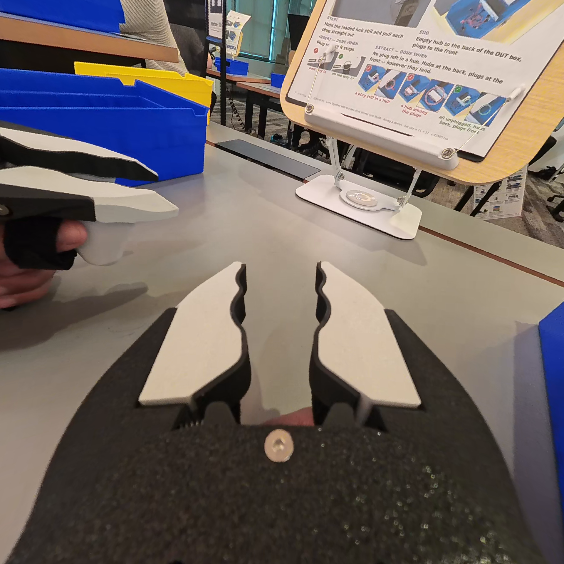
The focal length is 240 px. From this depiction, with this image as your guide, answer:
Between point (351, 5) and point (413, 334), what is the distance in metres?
0.460

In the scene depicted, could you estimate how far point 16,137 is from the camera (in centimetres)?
15.2

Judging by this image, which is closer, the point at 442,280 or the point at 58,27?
the point at 442,280

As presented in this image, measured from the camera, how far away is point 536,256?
1.378ft

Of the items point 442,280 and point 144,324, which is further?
point 442,280

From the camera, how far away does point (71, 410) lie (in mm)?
148

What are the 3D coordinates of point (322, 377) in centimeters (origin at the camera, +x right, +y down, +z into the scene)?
(1.2, 2.9, 7.1)

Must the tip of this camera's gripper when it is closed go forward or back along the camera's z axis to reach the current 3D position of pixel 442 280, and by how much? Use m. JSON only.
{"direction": "forward", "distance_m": 0.176}

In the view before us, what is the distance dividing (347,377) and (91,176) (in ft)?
0.765

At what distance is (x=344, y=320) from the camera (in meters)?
0.086

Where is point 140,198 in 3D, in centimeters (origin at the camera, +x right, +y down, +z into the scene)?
(-9.5, -5.6, 15.9)

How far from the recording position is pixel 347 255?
0.326 metres

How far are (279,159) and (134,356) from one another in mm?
600

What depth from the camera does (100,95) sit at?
417 mm

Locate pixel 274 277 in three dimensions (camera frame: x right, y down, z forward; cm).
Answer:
(-0.9, -0.5, 26.9)

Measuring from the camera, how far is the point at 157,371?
0.224ft

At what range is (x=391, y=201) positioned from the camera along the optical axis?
1.586 ft

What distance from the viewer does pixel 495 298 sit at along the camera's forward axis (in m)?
0.309

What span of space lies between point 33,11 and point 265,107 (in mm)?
2436

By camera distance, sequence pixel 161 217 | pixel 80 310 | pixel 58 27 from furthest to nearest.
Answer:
pixel 58 27
pixel 80 310
pixel 161 217

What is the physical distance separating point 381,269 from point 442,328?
3.89 inches

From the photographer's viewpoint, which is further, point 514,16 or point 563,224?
point 563,224

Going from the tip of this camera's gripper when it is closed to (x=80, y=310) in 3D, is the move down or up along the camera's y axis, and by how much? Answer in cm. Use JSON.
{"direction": "down", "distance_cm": 3.4}

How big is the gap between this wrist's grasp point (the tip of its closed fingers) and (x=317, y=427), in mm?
101

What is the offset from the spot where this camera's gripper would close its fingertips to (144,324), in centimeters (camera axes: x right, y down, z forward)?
(-11.5, 4.6, 5.6)

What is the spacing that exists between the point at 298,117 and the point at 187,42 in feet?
4.697

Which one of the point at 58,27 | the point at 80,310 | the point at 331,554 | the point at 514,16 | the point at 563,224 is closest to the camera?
the point at 331,554
